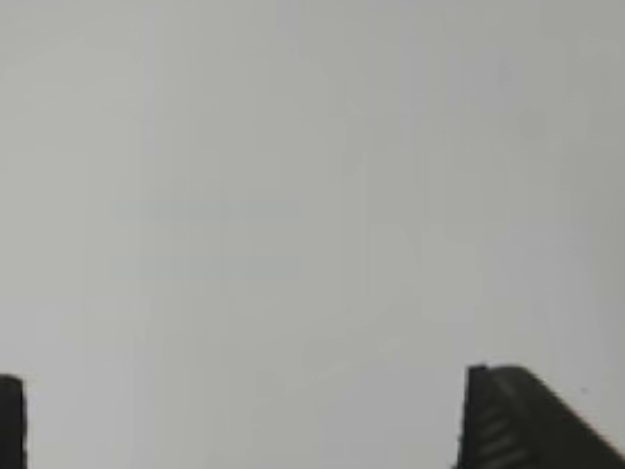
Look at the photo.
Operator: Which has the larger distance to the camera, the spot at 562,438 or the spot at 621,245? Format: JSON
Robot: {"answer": "spot at 621,245"}
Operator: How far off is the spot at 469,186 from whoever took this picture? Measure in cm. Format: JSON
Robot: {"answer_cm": 45.1}
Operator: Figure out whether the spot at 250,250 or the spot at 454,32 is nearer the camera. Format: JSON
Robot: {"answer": "spot at 250,250"}
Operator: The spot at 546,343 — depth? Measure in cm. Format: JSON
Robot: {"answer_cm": 41.3}
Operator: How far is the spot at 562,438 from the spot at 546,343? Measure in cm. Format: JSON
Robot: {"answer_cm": 31.9}
